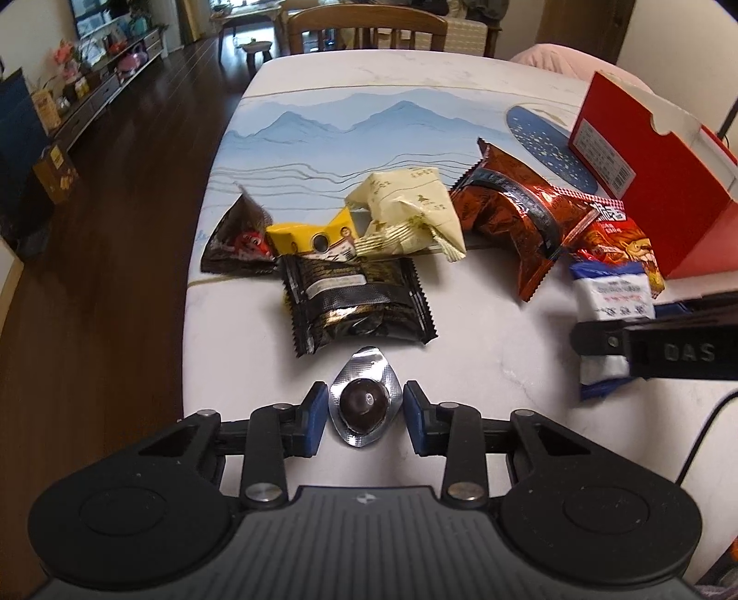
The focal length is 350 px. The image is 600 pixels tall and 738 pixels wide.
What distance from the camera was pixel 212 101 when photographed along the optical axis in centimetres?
194.3

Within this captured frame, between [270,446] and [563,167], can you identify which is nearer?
[270,446]

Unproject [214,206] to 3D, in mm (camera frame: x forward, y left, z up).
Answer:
(246, 119, 80)

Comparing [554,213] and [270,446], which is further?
[554,213]

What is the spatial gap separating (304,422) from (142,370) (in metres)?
1.09

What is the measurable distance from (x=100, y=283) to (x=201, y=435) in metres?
1.45

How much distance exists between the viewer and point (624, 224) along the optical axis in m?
0.22

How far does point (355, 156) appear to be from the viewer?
0.935ft

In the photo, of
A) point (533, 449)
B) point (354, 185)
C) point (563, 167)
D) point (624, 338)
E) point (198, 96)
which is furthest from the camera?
point (198, 96)

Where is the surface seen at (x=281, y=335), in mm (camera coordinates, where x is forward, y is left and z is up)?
(190, 47, -15)

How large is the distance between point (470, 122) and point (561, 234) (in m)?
0.22

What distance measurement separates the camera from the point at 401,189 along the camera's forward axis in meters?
0.20

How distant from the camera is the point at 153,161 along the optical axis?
1536mm

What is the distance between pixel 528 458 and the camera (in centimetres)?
7.0

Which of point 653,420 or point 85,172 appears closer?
point 653,420

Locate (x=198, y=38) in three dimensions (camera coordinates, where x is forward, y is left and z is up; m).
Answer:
(3.032, 2.154, 3.468)

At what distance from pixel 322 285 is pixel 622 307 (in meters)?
0.17

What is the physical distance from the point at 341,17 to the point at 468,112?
68.4cm

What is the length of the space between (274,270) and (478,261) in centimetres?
13.4

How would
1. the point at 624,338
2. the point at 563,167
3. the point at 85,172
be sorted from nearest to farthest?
the point at 624,338 < the point at 563,167 < the point at 85,172

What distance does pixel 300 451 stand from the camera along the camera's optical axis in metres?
0.10

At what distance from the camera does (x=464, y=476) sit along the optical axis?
65 mm

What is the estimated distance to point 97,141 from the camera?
1.70 m
